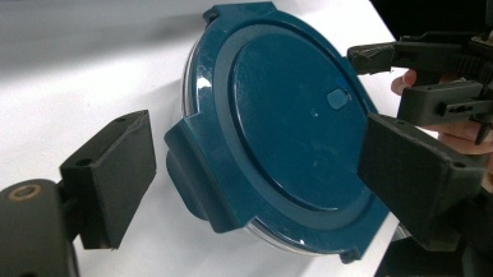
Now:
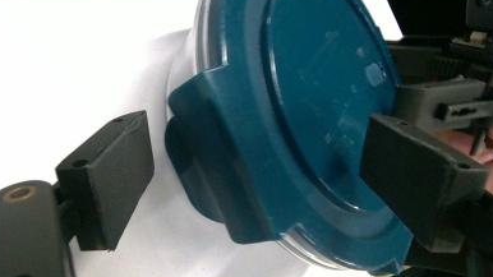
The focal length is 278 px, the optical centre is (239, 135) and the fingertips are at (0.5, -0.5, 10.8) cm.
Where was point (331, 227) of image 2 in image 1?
[291, 221]
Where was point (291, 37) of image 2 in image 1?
[256, 82]
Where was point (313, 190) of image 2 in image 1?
[276, 193]
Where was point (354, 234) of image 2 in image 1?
[316, 226]
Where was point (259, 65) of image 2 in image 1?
[227, 108]
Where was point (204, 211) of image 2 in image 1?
[196, 213]
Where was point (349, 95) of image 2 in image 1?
[309, 119]
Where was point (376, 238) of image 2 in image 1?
[339, 230]
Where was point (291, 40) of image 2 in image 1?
[256, 84]
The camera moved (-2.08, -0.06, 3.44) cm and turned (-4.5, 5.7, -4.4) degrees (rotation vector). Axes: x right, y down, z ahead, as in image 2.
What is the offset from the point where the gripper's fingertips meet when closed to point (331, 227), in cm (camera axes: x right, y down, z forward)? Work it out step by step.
In image 1: (291, 221)
Lens distortion: small
With the camera's turn undone = (291, 221) rotated by (4.5, -5.7, 4.4) degrees = (256, 199)
Shift in x = 256 - 331 = -75 px
Pixels from centre = 256 - 239 = 17 px
Depth = (focal length * move right - pixels from centre * move ahead) / shift = (278 * (-2.08) - 17 * 3.44) / (-75) = (-578.24 - 58.48) / (-75) = -636.72 / (-75) = 8.5 cm
Right of the camera = (x - centre x) * depth / focal length = (331 - 239) * 8.5 / 278 = 2.8 cm
Down from the camera = (y - centre y) * depth / focal length = (227 - 135) * 8.5 / 278 = 2.8 cm
From the fingertips = (right, down, depth) - fingertips = (2.8, 2.8, 8.5) - (0.5, -0.5, 10.8) = (2.3, 3.3, -2.3) cm
Would closing now pinch that exact spot? no
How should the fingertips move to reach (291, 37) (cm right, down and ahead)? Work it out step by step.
In image 1: (256, 82)
Lens distortion: small
With the camera's turn undone = (256, 82) rotated by (4.5, -5.7, 4.4) degrees = (233, 60)
Shift in x = 233 - 291 = -58 px
Pixels from centre = 233 - 239 = -6 px
Depth = (focal length * move right - pixels from centre * move ahead) / shift = (278 * (-2.08) - (-6) * 3.44) / (-58) = (-578.24 - (-20.64)) / (-58) = -557.6 / (-58) = 9.6 cm
Right of the camera = (x - centre x) * depth / focal length = (291 - 239) * 9.6 / 278 = 1.8 cm
Down from the camera = (y - centre y) * depth / focal length = (37 - 135) * 9.6 / 278 = -3.4 cm
From the fingertips = (right, down, depth) - fingertips = (1.8, -3.4, 9.6) - (0.5, -0.5, 10.8) = (1.3, -2.9, -1.2) cm
Would closing now pinch that exact spot? no
